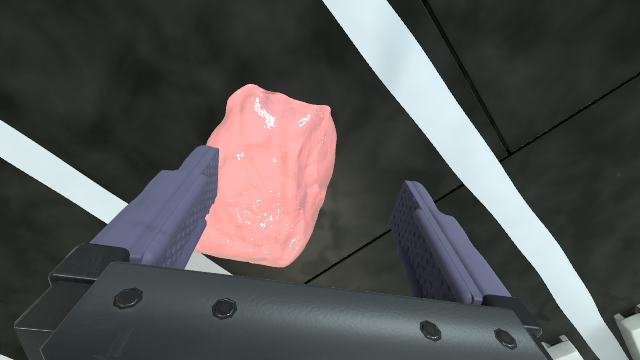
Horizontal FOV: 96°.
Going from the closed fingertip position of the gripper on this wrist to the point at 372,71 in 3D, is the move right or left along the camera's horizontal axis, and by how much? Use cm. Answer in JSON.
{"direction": "right", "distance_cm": 4.0}

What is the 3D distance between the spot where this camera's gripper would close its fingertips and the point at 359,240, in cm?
12.5

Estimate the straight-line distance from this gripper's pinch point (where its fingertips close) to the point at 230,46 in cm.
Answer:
10.5

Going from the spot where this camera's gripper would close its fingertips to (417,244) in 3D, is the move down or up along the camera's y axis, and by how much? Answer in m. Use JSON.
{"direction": "down", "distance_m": 0.024}

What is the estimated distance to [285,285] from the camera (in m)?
0.065

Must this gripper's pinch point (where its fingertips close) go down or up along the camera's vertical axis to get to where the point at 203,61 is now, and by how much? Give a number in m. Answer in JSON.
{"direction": "up", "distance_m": 0.079}

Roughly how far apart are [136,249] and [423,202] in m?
0.113

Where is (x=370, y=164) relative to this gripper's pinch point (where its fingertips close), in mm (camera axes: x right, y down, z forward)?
(44, -16, 70)

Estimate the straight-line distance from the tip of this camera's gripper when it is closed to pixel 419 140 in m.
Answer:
0.106

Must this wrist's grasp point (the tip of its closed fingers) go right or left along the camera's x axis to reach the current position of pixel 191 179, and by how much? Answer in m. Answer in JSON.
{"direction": "left", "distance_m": 0.045}

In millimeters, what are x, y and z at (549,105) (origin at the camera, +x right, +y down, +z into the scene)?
(163, -53, 205)

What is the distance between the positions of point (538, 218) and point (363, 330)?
26.8 centimetres

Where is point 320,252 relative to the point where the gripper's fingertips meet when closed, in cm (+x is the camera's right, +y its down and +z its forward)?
(0.5, 6.3, 11.3)

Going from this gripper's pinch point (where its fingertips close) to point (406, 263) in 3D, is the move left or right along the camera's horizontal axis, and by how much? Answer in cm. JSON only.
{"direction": "right", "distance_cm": 4.4}

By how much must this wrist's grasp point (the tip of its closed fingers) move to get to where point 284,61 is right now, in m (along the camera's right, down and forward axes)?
(-0.018, -0.080, 0.033)

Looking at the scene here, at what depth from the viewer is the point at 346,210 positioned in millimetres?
244

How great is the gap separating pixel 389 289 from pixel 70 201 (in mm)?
292

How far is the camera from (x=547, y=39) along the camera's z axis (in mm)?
184

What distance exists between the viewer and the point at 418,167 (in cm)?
22.6

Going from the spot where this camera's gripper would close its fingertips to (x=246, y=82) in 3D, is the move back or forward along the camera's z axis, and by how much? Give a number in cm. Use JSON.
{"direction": "forward", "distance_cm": 3.8}
